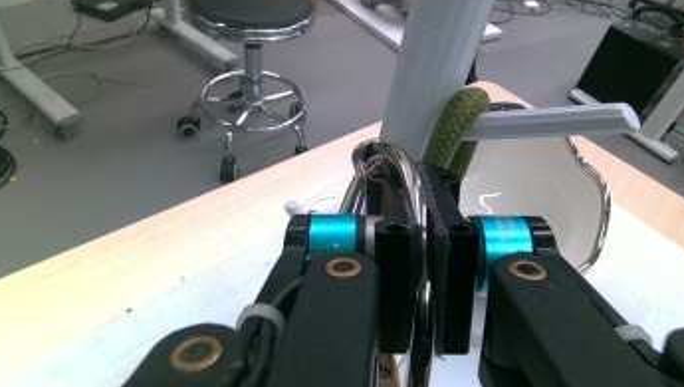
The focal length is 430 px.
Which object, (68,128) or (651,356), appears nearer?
(651,356)

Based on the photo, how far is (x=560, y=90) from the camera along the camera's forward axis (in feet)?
6.445

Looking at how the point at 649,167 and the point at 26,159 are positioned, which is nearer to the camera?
the point at 26,159

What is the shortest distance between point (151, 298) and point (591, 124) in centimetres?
27.2

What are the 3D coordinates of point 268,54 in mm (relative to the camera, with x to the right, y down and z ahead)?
(-302, -579, 1792)

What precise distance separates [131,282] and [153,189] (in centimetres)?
97.6

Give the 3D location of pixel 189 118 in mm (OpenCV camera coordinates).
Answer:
(-473, -236, 1361)

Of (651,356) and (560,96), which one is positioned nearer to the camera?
(651,356)

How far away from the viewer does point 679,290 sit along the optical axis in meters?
0.341

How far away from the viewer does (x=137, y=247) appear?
32.6 centimetres

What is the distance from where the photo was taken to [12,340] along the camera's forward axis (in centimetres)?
26.4

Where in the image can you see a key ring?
(383,161)

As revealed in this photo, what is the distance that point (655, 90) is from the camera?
163.1 cm

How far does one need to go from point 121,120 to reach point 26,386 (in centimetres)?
130.3

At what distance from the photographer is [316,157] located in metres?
0.427

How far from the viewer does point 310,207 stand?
370 millimetres

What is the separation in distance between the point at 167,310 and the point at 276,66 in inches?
62.00

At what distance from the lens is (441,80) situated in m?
0.110
